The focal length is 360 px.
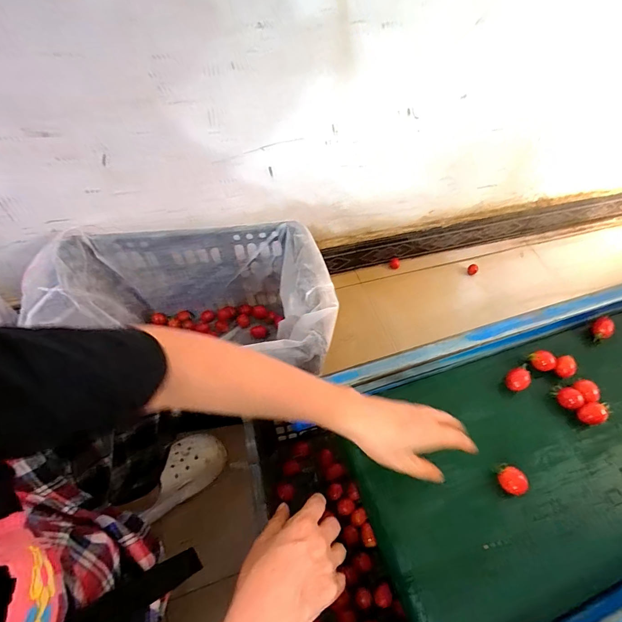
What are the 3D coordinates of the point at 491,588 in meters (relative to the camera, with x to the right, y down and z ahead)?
(0.197, 0.303, 0.347)

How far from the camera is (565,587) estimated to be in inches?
13.55

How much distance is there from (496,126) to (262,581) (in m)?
0.971

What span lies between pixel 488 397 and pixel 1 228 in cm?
85.9

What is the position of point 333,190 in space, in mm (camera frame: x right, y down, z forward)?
(57, -276, 859)

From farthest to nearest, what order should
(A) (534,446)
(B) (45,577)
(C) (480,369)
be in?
(C) (480,369) → (A) (534,446) → (B) (45,577)

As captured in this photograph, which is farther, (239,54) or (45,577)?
(239,54)

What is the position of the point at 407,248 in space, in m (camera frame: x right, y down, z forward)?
(0.286, -0.180, 1.043)

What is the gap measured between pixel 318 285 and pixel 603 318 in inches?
18.61

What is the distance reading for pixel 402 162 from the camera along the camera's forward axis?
2.839 feet

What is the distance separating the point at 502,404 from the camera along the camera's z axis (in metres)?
0.487

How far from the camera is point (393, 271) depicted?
105.2 cm

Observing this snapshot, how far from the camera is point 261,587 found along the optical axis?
0.823ft

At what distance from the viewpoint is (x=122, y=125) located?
62.7cm

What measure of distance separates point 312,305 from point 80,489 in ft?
1.341

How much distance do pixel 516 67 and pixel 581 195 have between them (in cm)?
54.9

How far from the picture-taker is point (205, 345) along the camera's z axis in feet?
1.081

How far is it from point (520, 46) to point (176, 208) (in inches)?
30.98

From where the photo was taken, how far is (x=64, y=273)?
26.21 inches

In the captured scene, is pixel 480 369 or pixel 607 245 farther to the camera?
pixel 607 245

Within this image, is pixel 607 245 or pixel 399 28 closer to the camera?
pixel 399 28

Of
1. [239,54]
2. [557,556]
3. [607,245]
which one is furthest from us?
[607,245]

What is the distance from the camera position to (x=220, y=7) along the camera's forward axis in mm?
548
